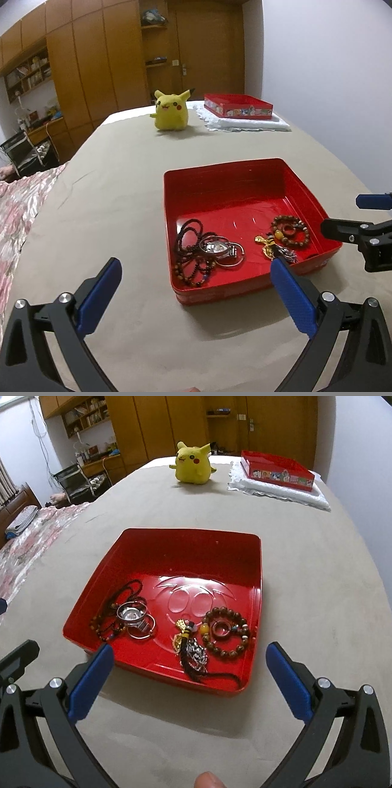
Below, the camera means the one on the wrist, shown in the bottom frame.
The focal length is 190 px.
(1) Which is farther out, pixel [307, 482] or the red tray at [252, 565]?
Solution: pixel [307, 482]
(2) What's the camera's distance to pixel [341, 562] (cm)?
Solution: ~32 centimetres
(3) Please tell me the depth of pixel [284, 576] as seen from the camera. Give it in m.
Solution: ~0.31 metres
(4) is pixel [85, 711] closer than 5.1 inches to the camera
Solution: yes
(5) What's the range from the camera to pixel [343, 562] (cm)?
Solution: ~32 centimetres
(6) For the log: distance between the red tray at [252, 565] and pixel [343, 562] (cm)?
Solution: ~24 centimetres
